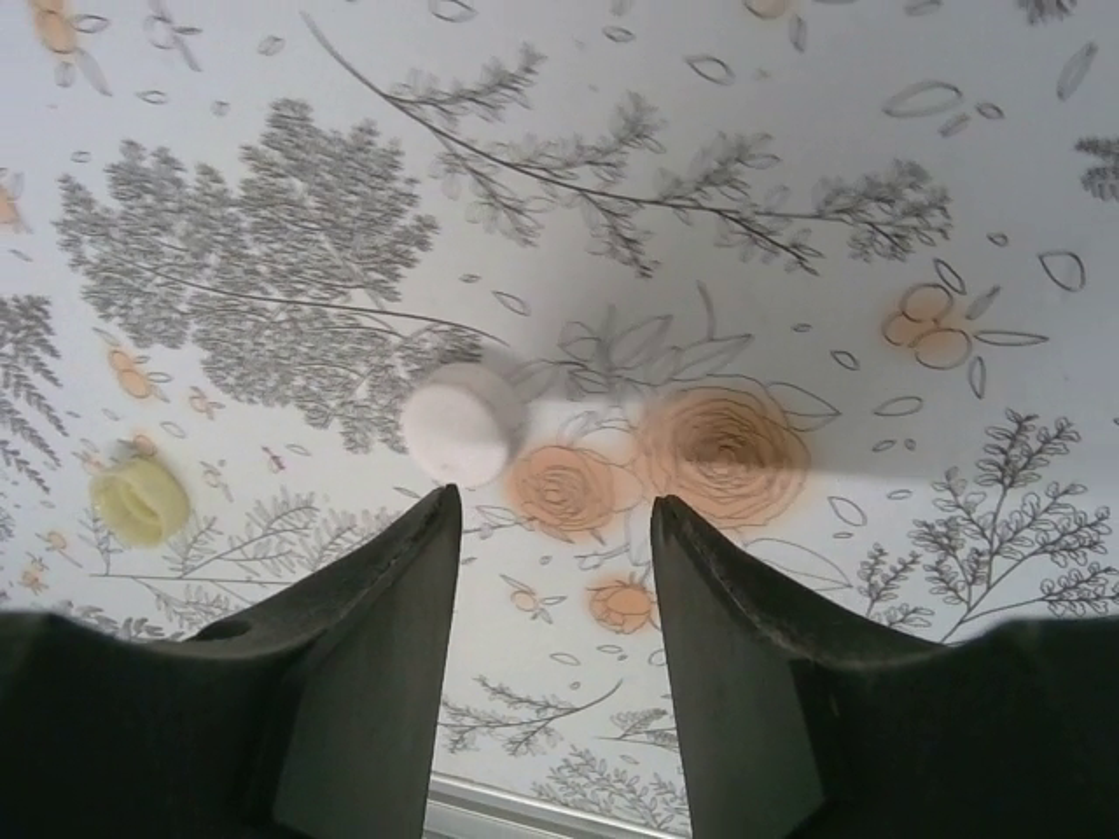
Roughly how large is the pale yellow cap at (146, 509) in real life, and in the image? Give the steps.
Physical size ≈ 3.0 cm
Edges: (116, 464), (166, 539)
Size in the image = sqrt((166 - 116)^2 + (539 - 464)^2) = 90 px
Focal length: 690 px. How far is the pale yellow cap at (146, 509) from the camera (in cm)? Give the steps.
Distance from the camera = focal length * physical size / size in the image = 690 * 3.0 / 90 = 23.0 cm
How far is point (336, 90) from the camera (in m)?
0.147
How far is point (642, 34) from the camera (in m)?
0.123
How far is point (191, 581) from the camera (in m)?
0.256
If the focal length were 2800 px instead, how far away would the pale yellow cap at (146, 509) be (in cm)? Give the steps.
Distance from the camera = focal length * physical size / size in the image = 2800 * 3.0 / 90 = 93.3 cm
